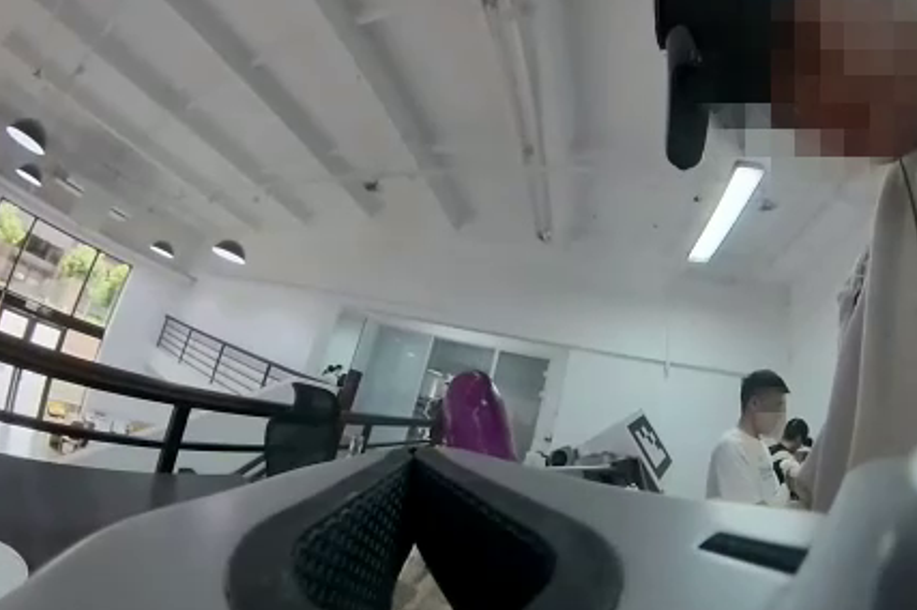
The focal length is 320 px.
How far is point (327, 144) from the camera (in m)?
3.946
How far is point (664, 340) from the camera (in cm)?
307.8
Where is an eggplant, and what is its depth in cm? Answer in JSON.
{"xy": [477, 413], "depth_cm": 20.7}
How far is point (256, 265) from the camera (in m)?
6.614
